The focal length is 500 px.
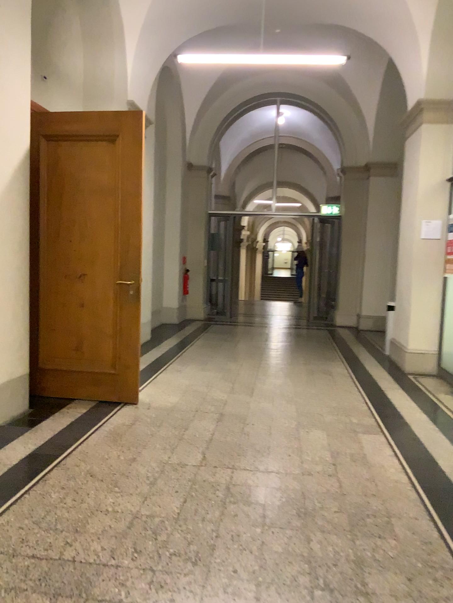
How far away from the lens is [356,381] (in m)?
4.95

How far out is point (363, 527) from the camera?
2.29 meters

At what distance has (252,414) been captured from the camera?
3869 millimetres

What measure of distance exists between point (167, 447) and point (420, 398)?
7.95ft

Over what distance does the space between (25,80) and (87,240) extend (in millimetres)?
1252

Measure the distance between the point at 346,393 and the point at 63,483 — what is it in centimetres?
272

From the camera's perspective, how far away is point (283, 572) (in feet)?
6.38

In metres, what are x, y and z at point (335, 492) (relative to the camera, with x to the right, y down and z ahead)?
(0.57, 1.04, 2.62)

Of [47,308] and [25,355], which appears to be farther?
[47,308]

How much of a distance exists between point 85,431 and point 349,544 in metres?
1.92

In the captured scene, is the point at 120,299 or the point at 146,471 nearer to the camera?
the point at 146,471

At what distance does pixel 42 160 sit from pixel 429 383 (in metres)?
4.07

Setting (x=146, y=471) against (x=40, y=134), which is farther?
(x=40, y=134)

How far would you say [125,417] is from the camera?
371cm

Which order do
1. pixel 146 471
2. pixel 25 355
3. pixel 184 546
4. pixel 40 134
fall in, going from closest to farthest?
pixel 184 546, pixel 146 471, pixel 25 355, pixel 40 134

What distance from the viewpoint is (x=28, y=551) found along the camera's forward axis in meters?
2.01

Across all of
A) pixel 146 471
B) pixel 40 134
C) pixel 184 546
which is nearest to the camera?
pixel 184 546

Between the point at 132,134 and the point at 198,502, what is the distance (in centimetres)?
283

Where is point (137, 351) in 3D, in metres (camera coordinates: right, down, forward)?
(-0.74, 0.47, 4.16)

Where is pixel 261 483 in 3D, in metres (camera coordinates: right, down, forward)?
(0.20, 1.01, 2.70)

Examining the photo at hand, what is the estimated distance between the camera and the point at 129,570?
75.6 inches

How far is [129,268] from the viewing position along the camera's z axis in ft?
13.4

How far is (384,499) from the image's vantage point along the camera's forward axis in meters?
2.57
